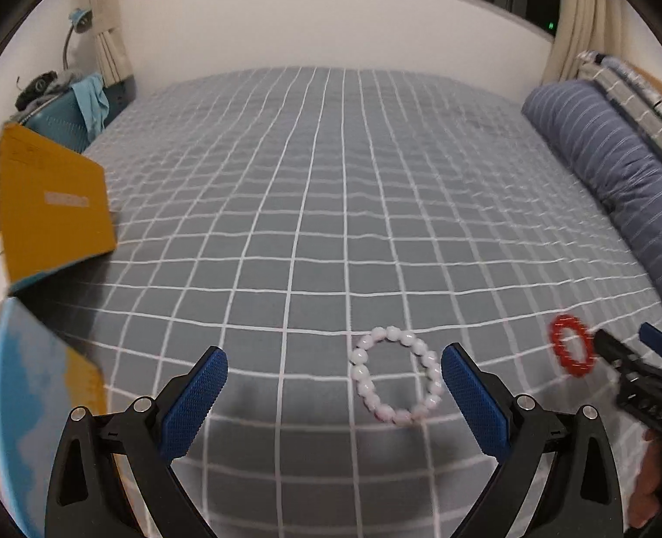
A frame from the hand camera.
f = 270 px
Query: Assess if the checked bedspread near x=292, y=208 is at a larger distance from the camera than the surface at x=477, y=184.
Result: No
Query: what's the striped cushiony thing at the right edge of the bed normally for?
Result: It looks like a pillow, which is for resting your head on.
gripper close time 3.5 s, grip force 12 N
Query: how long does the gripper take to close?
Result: 3.5 s
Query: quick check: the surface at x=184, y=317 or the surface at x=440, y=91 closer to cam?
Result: The surface at x=184, y=317
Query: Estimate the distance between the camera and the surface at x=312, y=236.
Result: 27.3 centimetres
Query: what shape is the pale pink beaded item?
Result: a round ring
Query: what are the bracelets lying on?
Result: a bed with a grey sheet
